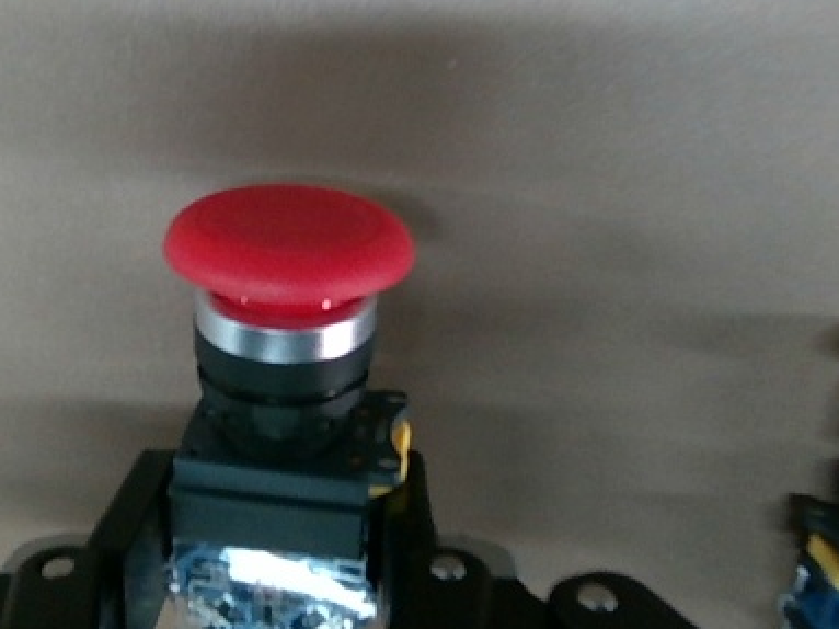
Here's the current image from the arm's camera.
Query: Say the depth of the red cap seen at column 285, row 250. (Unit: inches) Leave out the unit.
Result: 5.2
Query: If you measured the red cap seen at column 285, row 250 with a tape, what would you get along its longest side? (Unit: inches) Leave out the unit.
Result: 1.6
